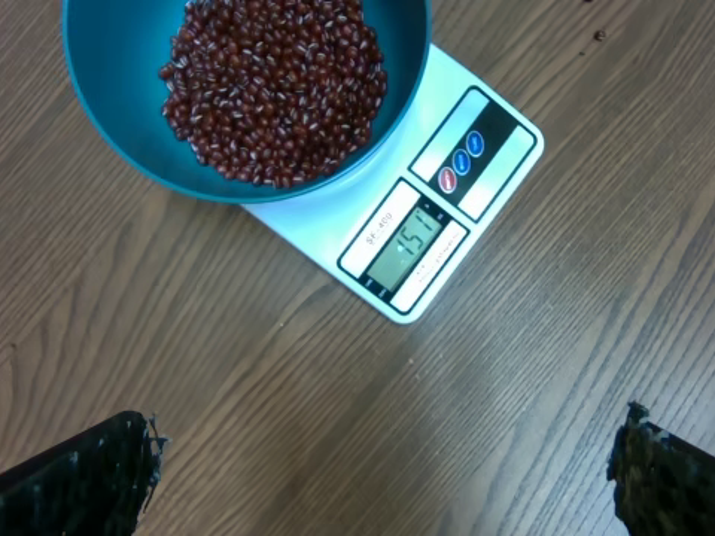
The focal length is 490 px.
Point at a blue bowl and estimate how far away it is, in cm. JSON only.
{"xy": [116, 30], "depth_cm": 24.5}
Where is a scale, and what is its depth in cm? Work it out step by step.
Location: (389, 228)
Opposite edges: (326, 270), (474, 76)
Span in the image = sqrt((474 - 326)^2 + (270 - 76)^2) = 244 px
Actual span: about 15.2 cm
Depth = focal length * actual span / span in the image = 490 * 15.2 / 244 = 30.5 cm
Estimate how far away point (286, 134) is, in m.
0.263
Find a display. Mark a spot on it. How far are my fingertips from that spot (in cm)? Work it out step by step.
Where the fingertips would meet: at (385, 440), depth: about 9.5 cm
Display: at (398, 258), depth: about 30.0 cm
Ahead = object depth - fingertip depth = 30.0 - 9.5 = 20.5 cm
Right of the fingertips: about 0.6 cm
Down from the fingertips: about -4.0 cm
Straight-line distance = sqrt(ahead^2 + right^2 + down^2) = sqrt(20.5^2 + 0.6^2 + (-4.0)^2) = 20.9 cm
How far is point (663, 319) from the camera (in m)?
0.318
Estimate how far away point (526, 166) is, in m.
0.306
